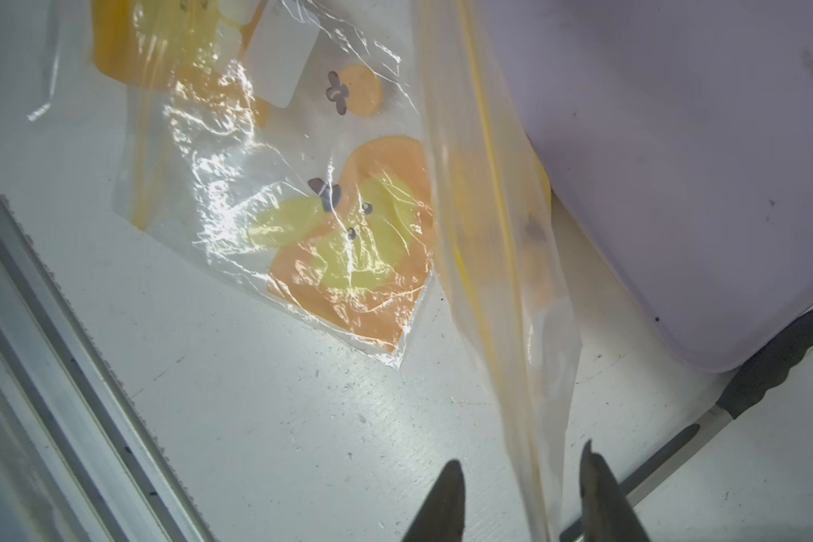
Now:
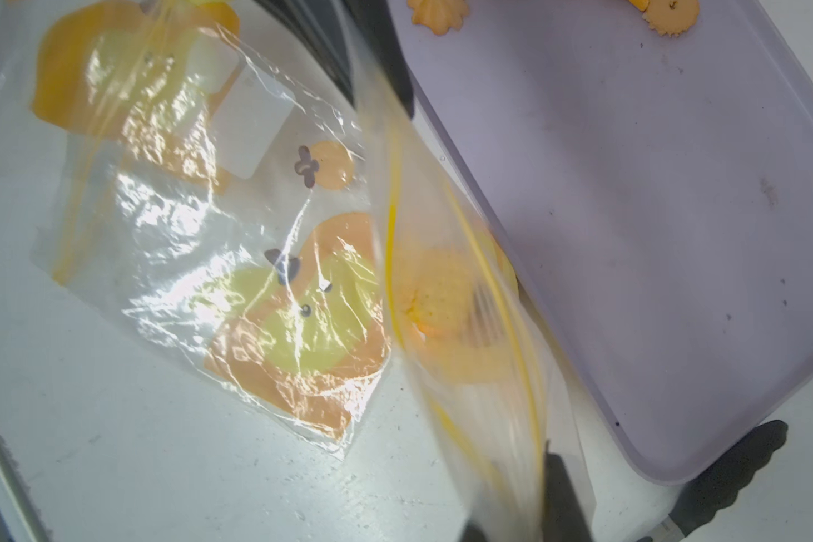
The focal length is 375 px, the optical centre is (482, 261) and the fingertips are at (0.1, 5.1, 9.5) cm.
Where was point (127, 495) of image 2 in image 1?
[213, 406]
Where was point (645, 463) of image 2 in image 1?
[689, 354]
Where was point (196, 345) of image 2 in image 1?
[258, 272]
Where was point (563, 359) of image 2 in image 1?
[597, 260]
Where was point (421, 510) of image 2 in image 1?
[469, 410]
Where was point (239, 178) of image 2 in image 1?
[276, 107]
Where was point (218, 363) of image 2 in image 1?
[279, 287]
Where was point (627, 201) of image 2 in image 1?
[654, 93]
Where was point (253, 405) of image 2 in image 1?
[312, 323]
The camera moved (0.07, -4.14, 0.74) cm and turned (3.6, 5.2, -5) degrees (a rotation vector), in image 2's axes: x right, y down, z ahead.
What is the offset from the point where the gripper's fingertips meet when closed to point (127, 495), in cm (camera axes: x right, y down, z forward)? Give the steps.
Same point in image 1: (213, 406)
Lens distortion: small
Without the rotation = (213, 406) rotated by (-3.6, -5.2, 5) degrees = (135, 418)
Disparity in y = 418 − 495 = -77 px
Pixels from centre = 418 − 261 = 157 px
Depth = (focal length × move down − pixels from centre × move ahead) ÷ disparity = (375 × (-4.14) − 157 × 0.74) ÷ (-77) = (-1552.5 − 116.18) ÷ (-77) = -1668.68 ÷ (-77) = 21.7 cm
Right of the camera ≈ -20.7 cm
Down from the camera ≈ 12.6 cm
Offset = (right, down, depth) − fingertips = (-20.7, 12.6, 21.7) − (0.1, 5.1, 9.5) = (-20.8, 7.5, 12.2) cm
Between the fingers? no
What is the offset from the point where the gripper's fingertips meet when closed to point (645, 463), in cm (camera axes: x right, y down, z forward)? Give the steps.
Same point in image 1: (689, 354)
Lens distortion: small, but non-square pixels can throw off triangulation
Estimated depth ≈ 25.2 cm
Right of the camera ≈ 11.0 cm
Down from the camera ≈ 12.6 cm
Offset = (right, down, depth) − fingertips = (11.0, 12.6, 25.2) − (0.1, 5.1, 9.5) = (10.9, 7.5, 15.7) cm
Between the fingers? no
